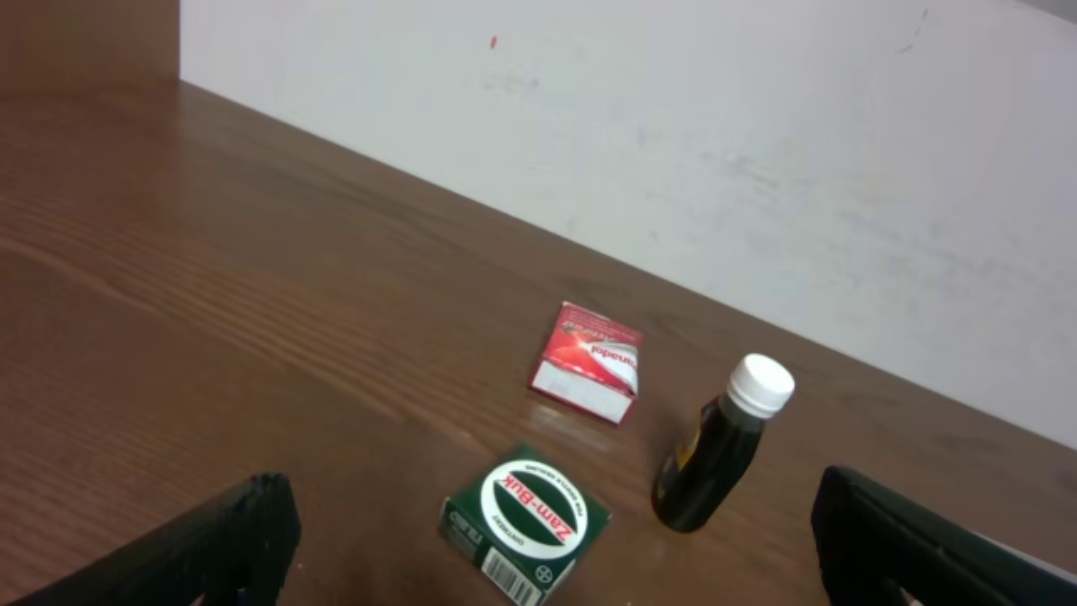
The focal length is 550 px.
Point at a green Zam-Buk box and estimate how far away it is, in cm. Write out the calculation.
Location: (522, 522)
Edges: (479, 480), (571, 567)
Span in pixels = sqrt((571 - 479)^2 + (567 - 480)^2) = 127 px
True span ≈ 5.9 cm
Distance from the camera = focal length * true span / span in pixels = 550 * 5.9 / 127 = 25.6 cm
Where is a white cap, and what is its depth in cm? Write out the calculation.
Location: (761, 379)
Edges: (736, 368), (783, 403)
Span in pixels = sqrt((783 - 736)^2 + (403 - 368)^2) = 59 px
True span ≈ 2.9 cm
Distance from the camera = focal length * true span / span in pixels = 550 * 2.9 / 59 = 27.0 cm
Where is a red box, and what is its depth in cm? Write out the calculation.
Location: (589, 367)
Edges: (547, 344), (636, 381)
Span in pixels = sqrt((636 - 547)^2 + (381 - 344)^2) = 96 px
True span ≈ 6.5 cm
Distance from the camera = focal length * true span / span in pixels = 550 * 6.5 / 96 = 37.2 cm
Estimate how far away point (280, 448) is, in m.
0.279
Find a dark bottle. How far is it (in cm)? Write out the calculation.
Location: (700, 472)
Edges: (699, 427), (750, 463)
Span in pixels = sqrt((750 - 699)^2 + (463 - 427)^2) = 62 px
True span ≈ 3.3 cm
Distance from the camera = focal length * true span / span in pixels = 550 * 3.3 / 62 = 29.3 cm
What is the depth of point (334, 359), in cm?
34.5
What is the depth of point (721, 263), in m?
0.585
